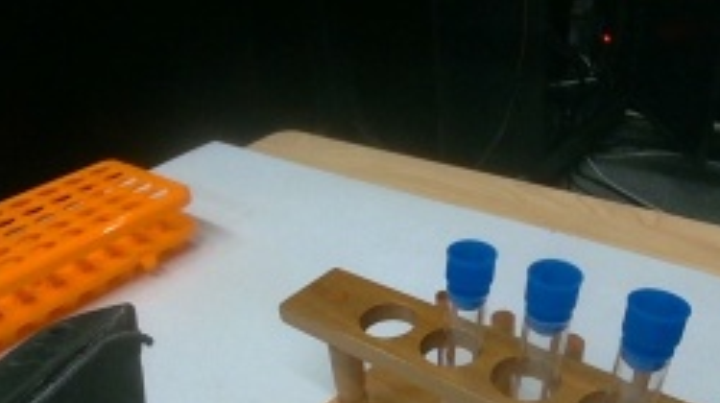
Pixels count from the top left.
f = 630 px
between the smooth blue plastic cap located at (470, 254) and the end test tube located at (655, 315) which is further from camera The smooth blue plastic cap sits farther back.
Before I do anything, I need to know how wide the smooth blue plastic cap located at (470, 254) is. Just about 1.5 centimetres.
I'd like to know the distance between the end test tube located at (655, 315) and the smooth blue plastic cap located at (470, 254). Around 5.9 centimetres, point to point.
